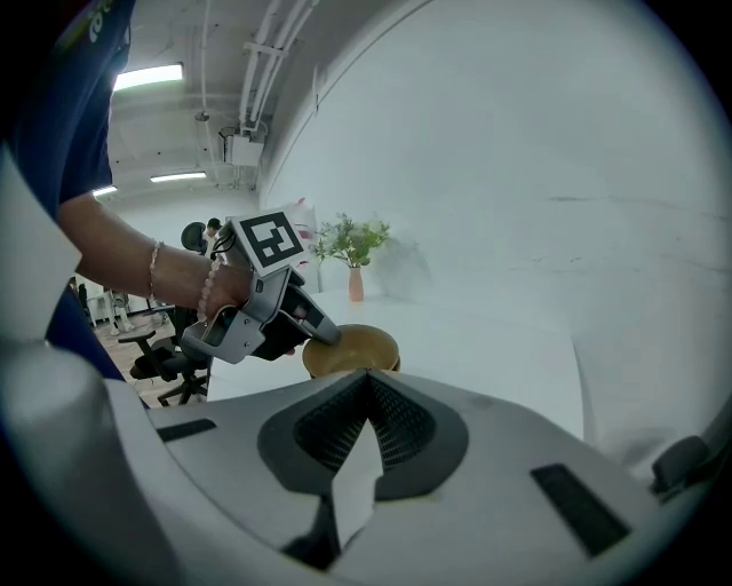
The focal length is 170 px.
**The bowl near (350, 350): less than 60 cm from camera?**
yes

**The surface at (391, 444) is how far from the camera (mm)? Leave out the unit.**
76

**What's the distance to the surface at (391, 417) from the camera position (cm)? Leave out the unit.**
8.0

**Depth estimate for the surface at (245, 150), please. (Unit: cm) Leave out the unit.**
223.5

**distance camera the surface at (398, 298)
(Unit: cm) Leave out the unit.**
67.5

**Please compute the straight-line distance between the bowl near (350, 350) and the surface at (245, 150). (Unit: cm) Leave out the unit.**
394.2

